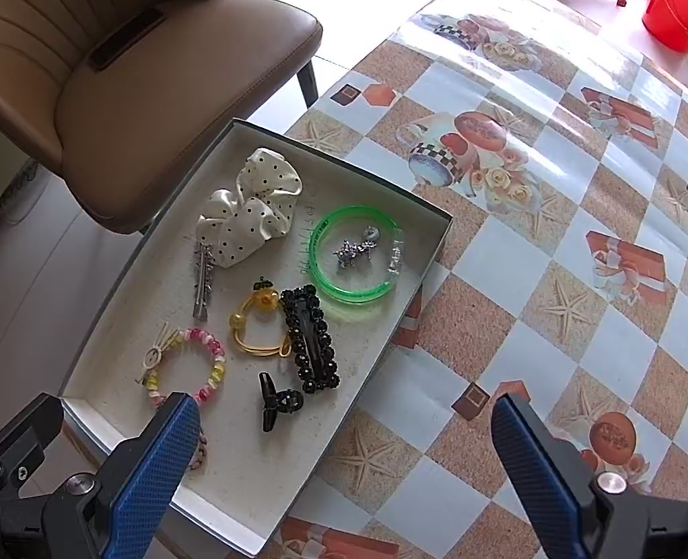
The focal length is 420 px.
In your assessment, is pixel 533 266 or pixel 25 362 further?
pixel 25 362

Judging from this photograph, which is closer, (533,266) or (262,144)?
(533,266)

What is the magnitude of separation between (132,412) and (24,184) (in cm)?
131.0

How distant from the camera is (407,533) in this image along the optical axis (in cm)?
27.1

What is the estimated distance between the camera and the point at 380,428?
298 mm

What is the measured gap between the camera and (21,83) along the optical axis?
507mm

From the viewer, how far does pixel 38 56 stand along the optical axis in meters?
0.55

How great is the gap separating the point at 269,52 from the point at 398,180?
15.47 inches

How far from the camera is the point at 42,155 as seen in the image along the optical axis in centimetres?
54.0

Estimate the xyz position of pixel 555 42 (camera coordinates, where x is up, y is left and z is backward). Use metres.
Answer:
(0.284, -0.252, -0.389)

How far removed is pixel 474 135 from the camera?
0.36 metres

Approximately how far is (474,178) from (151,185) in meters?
0.43

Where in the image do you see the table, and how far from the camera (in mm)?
(557,206), 338 mm

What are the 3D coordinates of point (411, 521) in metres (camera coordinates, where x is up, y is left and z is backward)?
(-0.184, -0.052, -0.274)

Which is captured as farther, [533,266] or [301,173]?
[301,173]

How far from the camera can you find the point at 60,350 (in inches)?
37.00

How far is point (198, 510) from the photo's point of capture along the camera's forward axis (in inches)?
10.49

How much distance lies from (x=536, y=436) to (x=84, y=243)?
1.23 metres
